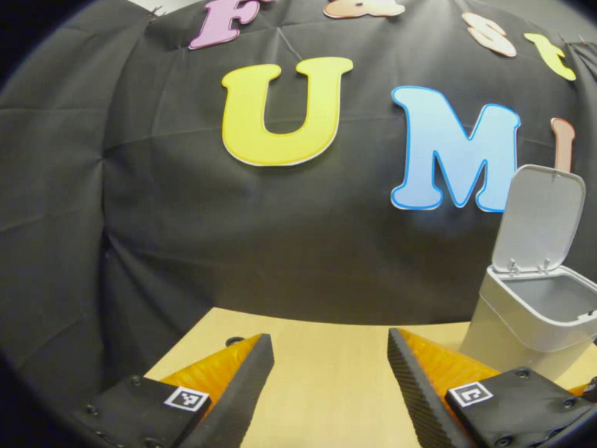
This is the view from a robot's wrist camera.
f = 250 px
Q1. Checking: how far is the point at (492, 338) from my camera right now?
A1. 0.251 m

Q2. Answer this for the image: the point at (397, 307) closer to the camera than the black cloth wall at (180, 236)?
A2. Yes

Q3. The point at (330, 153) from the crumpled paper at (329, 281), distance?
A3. I can't see the crumpled paper here.

